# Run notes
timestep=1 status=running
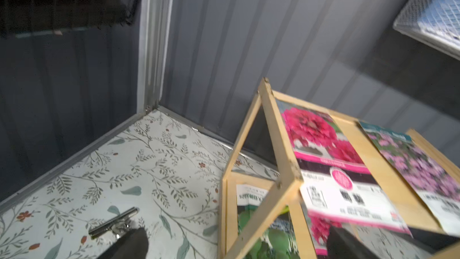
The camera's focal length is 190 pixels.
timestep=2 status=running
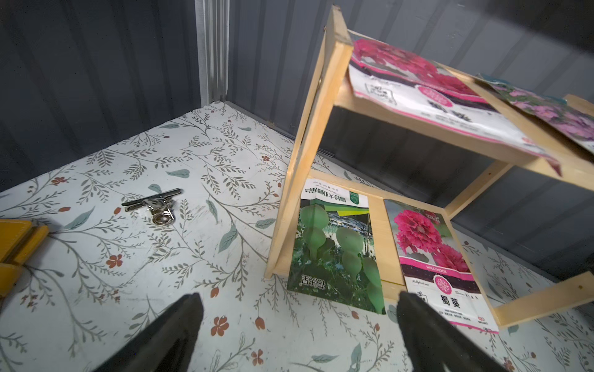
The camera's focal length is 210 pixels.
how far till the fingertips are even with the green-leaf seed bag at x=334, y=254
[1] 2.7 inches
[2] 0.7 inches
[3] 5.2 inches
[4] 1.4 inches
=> [3] 5.2 inches
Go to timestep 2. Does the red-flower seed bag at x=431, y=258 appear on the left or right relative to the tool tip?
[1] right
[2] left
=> [1] right
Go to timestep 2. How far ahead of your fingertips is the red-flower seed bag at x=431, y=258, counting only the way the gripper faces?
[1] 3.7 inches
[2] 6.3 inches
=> [2] 6.3 inches
